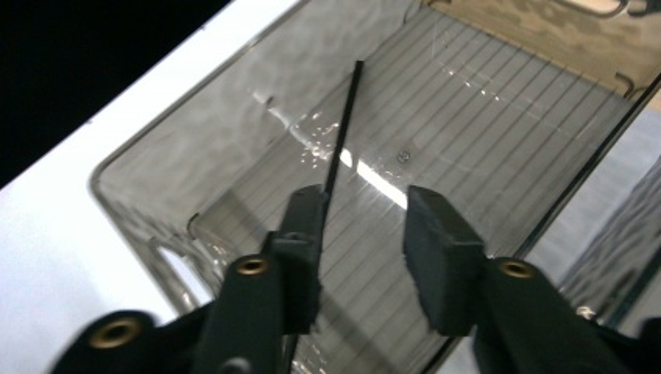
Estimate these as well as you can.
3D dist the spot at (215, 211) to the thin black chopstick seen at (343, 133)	10 cm
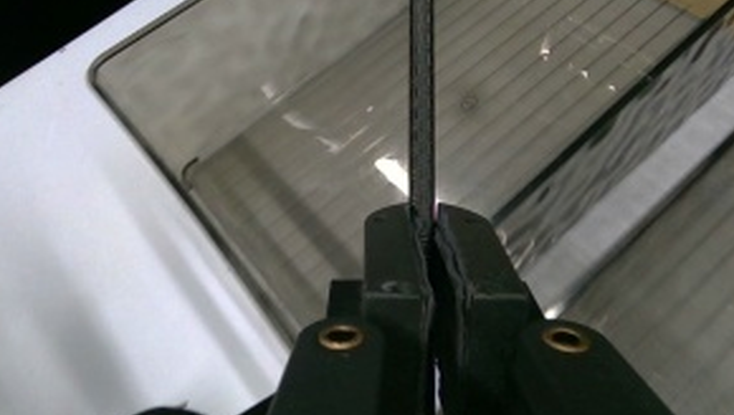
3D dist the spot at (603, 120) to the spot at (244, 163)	17 cm
